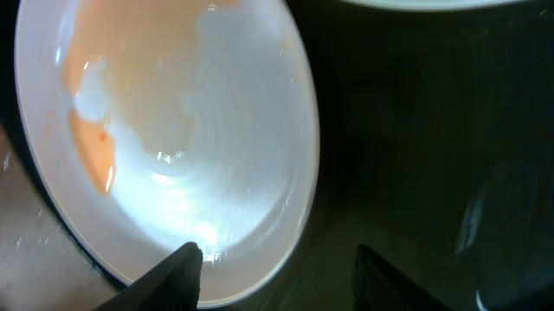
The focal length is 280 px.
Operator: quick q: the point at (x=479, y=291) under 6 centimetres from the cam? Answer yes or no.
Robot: no
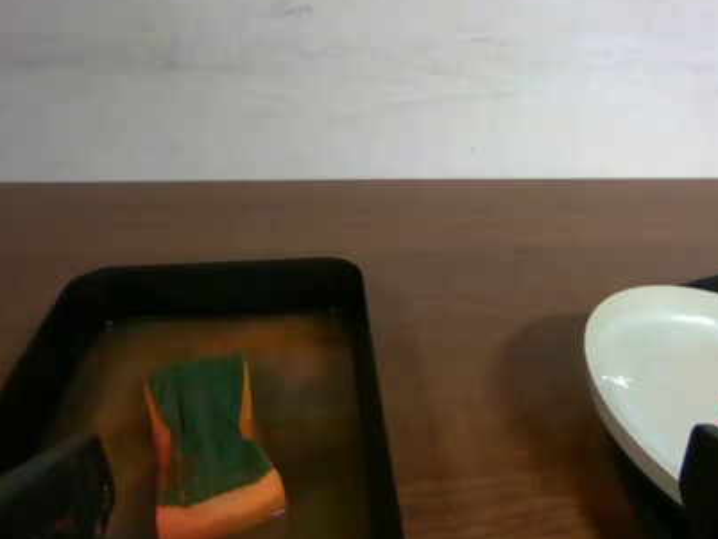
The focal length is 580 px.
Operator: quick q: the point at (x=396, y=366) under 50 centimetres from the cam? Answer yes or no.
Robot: yes
